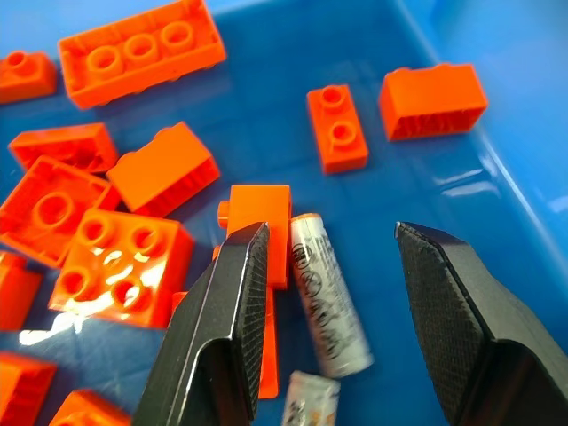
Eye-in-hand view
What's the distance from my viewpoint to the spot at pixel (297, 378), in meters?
0.104 meters
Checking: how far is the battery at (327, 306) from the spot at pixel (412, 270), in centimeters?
3.0 centimeters
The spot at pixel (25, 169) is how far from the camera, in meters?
0.144 meters
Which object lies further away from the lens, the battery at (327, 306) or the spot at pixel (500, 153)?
the spot at pixel (500, 153)
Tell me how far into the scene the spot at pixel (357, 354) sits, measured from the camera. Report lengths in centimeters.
10.7 centimeters
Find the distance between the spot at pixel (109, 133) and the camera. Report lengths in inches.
5.9 inches
